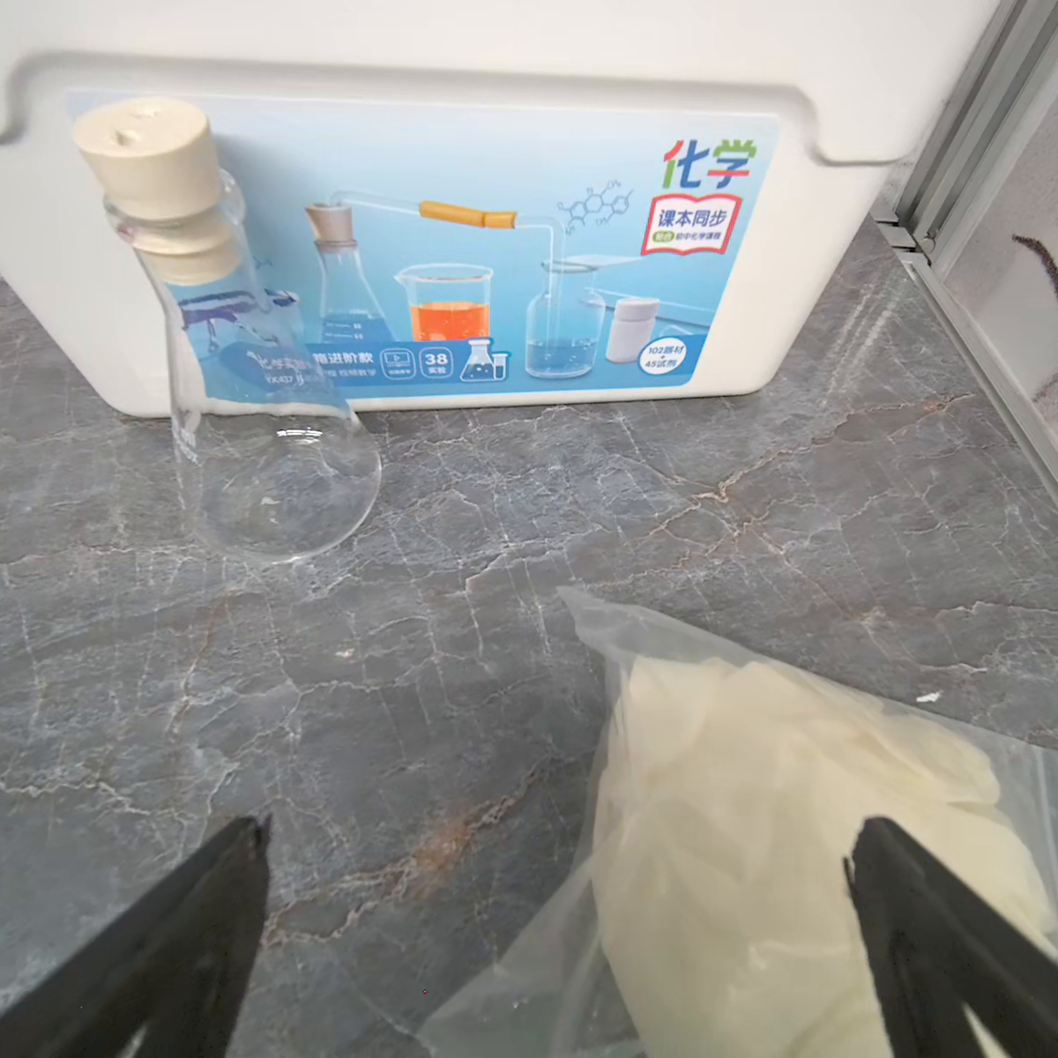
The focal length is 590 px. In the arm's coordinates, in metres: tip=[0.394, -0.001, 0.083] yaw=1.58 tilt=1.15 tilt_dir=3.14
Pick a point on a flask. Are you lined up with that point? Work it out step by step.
Flask: at (264, 383)
Where the gripper would land if it went straight down: (539, 931)
Offset right in the image ≈ -0.090 m
Offset up in the image ≈ 0.129 m
Image right, in the arm's axes = (cos(yaw), sin(yaw)) = (cos(1.58), sin(1.58)) = (-0.009, 1.000)
Image up, in the arm's axes = (-sin(yaw), cos(yaw)) = (-1.000, -0.009)
Move = offset right × image right + offset up × image up = -0.090 × (-0.009, 1.000) + 0.129 × (-1.000, -0.009) = (-0.128, -0.091) m
Goal = tip + move = (0.394, -0.001) + (-0.128, -0.091) = (0.266, -0.092) m
Length of the move = √((-0.128)² + (-0.091)²) = 0.157 m
Lined up (within 0.02 m)? 0.157 ≥ 0.02, so no
